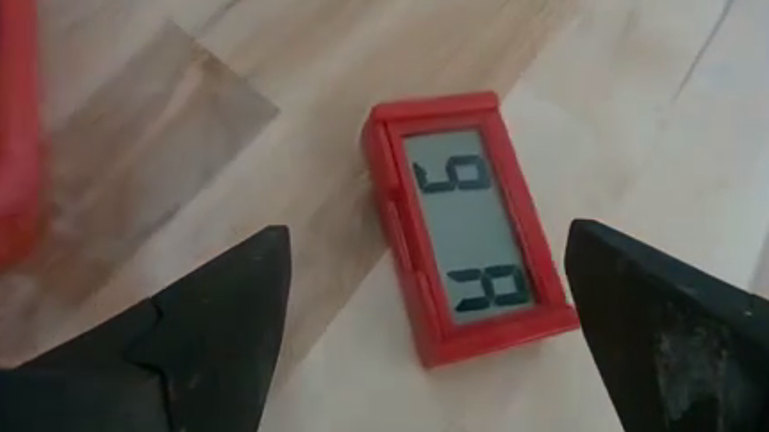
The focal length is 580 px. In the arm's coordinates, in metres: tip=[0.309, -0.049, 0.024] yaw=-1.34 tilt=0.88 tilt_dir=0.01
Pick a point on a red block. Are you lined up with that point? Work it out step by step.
Red block: pixel (464, 227)
Where the gripper would land if it went straight down: (395, 285)
Gap right in the image ≈ 0.016 m
Gap up in the image ≈ 0.014 m
Image right, in the arm's axes = (cos(yaw), sin(yaw)) = (cos(-1.34), sin(-1.34)) = (0.229, -0.973)
Image up, in the arm's axes = (-sin(yaw), cos(yaw)) = (0.973, 0.229)
Move = gap right · image right + gap up · image up = 0.016 · (0.229, -0.973) + 0.014 · (0.973, 0.229) = (0.017, -0.012) m
Target = tip + move = (0.309, -0.049) + (0.017, -0.012) = (0.326, -0.061) m
Distance to move = √(0.017² + (-0.012)²) = 0.021 m
Lined up (within 0.02 m)? 0.021 ≥ 0.02, so no
